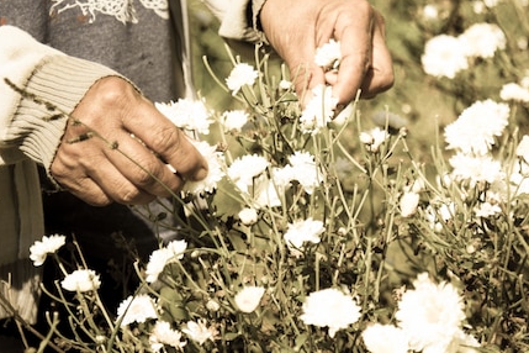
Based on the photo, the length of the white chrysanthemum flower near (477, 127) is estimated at 58 millimeters.
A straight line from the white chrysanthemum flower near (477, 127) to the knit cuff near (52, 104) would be 336 millimeters long.
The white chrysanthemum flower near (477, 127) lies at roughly 1219 millimeters from the camera.
